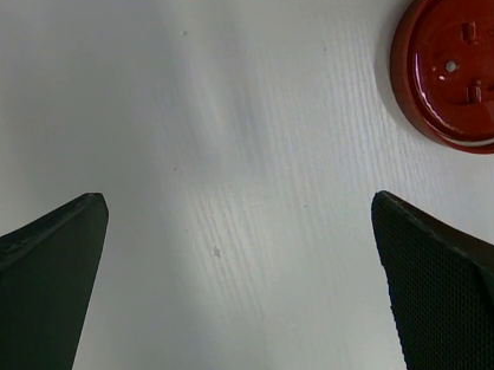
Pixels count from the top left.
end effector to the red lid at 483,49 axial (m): 0.16
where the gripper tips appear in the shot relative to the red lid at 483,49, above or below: below
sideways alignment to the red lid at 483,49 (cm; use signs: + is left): -16
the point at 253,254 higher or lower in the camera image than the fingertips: lower
